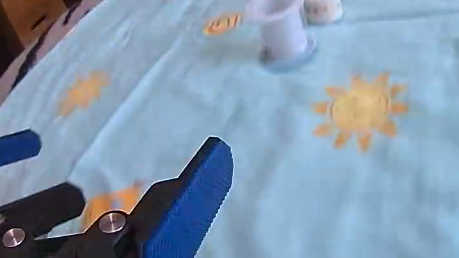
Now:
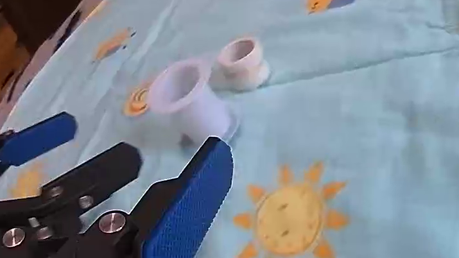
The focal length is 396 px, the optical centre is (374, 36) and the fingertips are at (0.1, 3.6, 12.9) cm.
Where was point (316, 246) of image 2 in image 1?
[383, 123]
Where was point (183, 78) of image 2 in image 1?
[277, 1]
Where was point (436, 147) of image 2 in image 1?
out of view
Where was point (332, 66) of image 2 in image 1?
[396, 14]
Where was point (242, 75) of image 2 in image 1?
[322, 10]
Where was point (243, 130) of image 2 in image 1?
[319, 50]
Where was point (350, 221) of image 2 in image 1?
[411, 108]
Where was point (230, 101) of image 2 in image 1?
[308, 30]
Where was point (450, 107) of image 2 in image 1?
out of view
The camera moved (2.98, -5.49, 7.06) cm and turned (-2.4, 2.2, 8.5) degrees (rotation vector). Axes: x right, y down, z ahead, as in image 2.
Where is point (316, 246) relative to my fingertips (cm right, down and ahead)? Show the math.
In image 1: (383, 123)
Lens distortion: too large to triangulate
Estimated depth: about 16.4 cm
Right of the camera: about -2.7 cm
Down from the camera: about 9.7 cm
Offset = (right, down, depth) - fingertips = (-2.7, 9.7, 16.4) - (0.1, 3.6, 12.9) = (-2.8, 6.1, 3.5) cm
Would closing now pinch that exact spot? no
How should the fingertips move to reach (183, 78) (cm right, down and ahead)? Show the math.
In image 1: (277, 1)
Lens distortion: large, but it has little effect on this depth
With the camera's turn undone = (277, 1) rotated by (2.4, -2.2, -8.5) degrees = (255, 0)
Parallax in y = 0 - 78 = -78 px
Pixels from centre = 0 - 36 = -36 px
Depth = (focal length * move down - pixels from centre * move ahead) / parallax = (396 * (-5.49) - (-36) * 7.06) / (-78) = (-2174.04 - (-254.16)) / (-78) = -1919.88 / (-78) = 24.6 cm
Right of the camera: about -13.0 cm
Down from the camera: about 2.9 cm
Offset = (right, down, depth) - fingertips = (-13.0, 2.9, 24.6) - (0.1, 3.6, 12.9) = (-13.1, -0.7, 11.7) cm
Would closing now pinch that exact spot? no
